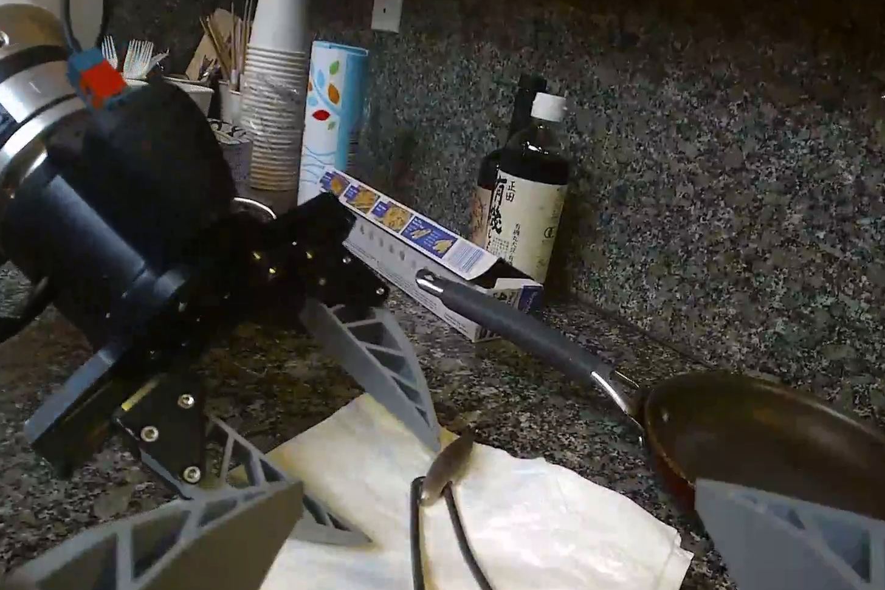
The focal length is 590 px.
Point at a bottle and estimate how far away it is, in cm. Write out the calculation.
Location: (535, 173)
Opposite edges: (496, 177), (566, 192)
Apparent size = √((566 - 496)² + (192 - 177)²) = 72 px
True size ≈ 6.6 cm
Depth = focal length × true size / apparent size = 590 × 6.6 / 72 = 54.1 cm
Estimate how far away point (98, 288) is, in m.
0.184
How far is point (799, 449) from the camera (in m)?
0.411
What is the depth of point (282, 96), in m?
0.761
